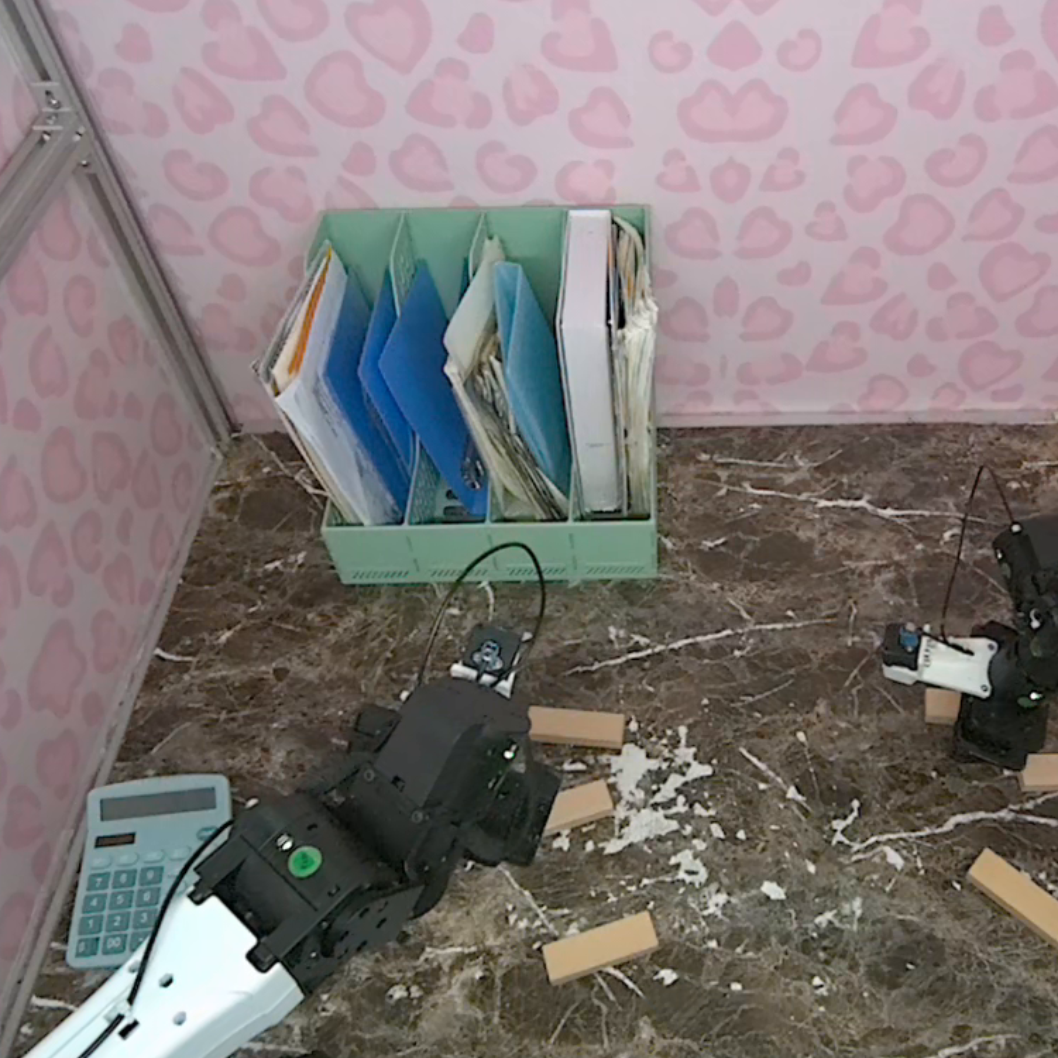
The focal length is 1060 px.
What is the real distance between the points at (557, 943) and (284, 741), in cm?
32.7
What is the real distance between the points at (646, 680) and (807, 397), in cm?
42.2
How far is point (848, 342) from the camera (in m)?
1.196
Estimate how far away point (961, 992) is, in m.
0.836
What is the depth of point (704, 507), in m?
1.162
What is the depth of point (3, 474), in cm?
89.9
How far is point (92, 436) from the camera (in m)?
1.029
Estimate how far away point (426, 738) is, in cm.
54.5
